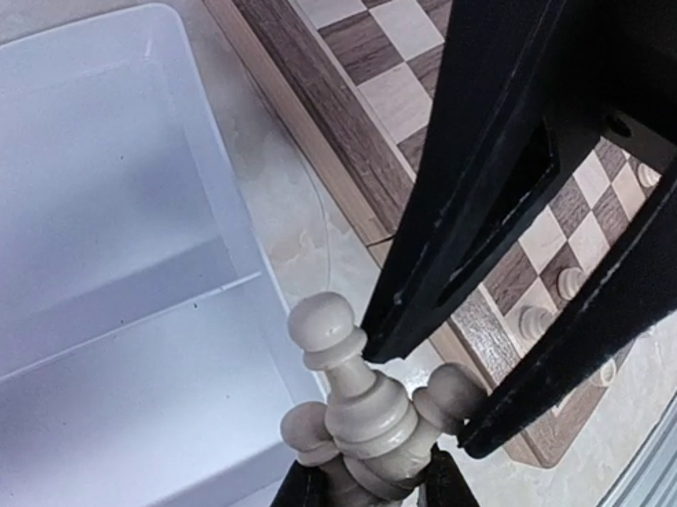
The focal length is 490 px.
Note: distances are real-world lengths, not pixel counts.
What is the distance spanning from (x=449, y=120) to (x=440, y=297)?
0.117ft

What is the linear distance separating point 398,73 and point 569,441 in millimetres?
197

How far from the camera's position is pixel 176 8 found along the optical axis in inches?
7.47

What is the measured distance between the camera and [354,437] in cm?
7.5

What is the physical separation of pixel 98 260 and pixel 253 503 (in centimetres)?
10.9

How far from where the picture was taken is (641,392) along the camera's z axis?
284 mm

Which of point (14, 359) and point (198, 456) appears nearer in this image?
point (14, 359)

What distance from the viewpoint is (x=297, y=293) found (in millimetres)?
196

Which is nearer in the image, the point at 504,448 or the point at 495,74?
the point at 495,74

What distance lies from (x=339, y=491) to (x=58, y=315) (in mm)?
128

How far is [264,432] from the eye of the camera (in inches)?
7.12

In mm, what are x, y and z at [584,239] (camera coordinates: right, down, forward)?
(131, -7, 237)

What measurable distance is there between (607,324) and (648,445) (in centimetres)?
31.9

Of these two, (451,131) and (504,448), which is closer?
(451,131)

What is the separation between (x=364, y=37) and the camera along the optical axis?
19.7 cm

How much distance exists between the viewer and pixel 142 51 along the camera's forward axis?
181 millimetres

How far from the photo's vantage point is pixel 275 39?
7.06 inches

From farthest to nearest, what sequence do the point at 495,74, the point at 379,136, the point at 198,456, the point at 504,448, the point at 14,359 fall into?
1. the point at 504,448
2. the point at 379,136
3. the point at 198,456
4. the point at 14,359
5. the point at 495,74

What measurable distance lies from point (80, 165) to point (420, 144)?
0.138 metres

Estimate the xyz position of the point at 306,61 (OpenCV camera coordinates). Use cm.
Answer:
(-1.3, -7.7, 18.4)

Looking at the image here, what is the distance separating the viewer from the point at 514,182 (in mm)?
93

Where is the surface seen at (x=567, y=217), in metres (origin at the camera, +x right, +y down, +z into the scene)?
(0.119, -0.018, 0.233)

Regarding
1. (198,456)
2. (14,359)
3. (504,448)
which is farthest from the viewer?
(504,448)
